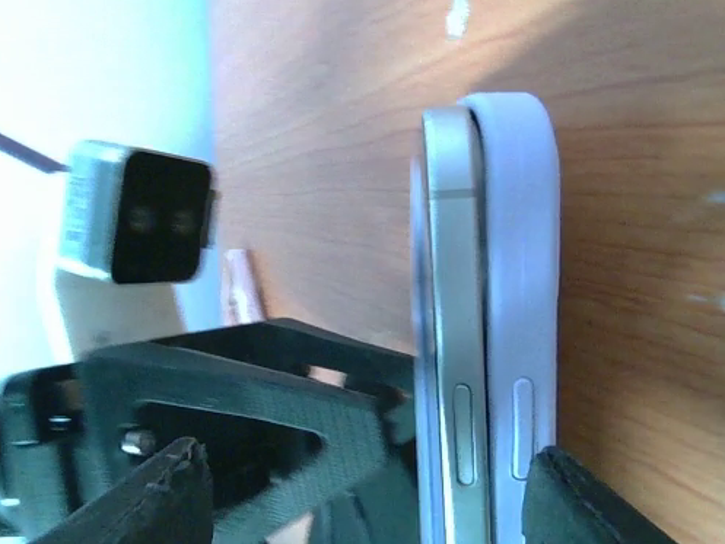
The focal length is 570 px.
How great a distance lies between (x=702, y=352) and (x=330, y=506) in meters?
0.200

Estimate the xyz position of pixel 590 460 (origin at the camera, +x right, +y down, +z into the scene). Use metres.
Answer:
(0.051, 0.042, 0.126)

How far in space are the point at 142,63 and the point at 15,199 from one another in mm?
184

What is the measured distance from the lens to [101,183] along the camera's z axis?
0.170 m

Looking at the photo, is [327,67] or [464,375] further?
[327,67]

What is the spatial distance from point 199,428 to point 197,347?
3.3cm

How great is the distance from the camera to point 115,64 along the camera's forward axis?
0.569 metres

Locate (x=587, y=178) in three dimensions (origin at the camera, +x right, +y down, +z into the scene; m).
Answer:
(0.048, -0.020, 0.121)

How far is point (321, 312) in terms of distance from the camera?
0.289m

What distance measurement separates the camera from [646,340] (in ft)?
0.361

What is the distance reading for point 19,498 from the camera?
0.161 meters

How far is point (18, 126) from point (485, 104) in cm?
57.7

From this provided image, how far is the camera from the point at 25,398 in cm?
15.3

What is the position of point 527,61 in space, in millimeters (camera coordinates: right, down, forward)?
(39, -50, 135)

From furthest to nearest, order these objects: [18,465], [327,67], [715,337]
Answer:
[327,67]
[18,465]
[715,337]

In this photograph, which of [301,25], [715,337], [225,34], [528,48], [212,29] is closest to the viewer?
[715,337]

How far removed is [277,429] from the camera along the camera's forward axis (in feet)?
0.565

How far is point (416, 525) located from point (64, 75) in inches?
21.83

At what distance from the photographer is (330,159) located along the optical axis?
0.858ft

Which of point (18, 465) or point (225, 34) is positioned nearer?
point (18, 465)

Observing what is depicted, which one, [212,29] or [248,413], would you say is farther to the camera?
[212,29]

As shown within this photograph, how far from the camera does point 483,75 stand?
15.1 cm
